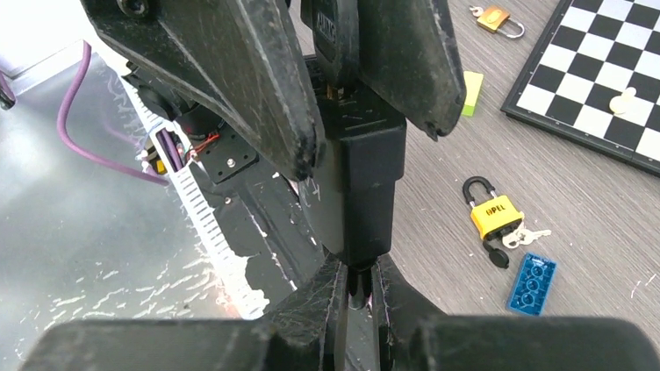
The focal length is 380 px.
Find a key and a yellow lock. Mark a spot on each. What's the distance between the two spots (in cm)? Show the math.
Key: pixel (529, 236), depth ≈ 43.1 cm
Yellow lock: pixel (496, 217), depth ≈ 41.7 cm
Difference in the image plane ≈ 4.8 cm
Depth difference = 43.1 - 41.7 = 1.4 cm
Distance = √(difference in the image plane² + depth difference²) = √(4.8² + 1.4²) = 5.0 cm
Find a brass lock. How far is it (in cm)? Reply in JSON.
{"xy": [493, 17], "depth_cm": 52.8}
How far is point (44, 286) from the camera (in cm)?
48.1
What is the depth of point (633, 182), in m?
0.44
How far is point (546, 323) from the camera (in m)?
0.03
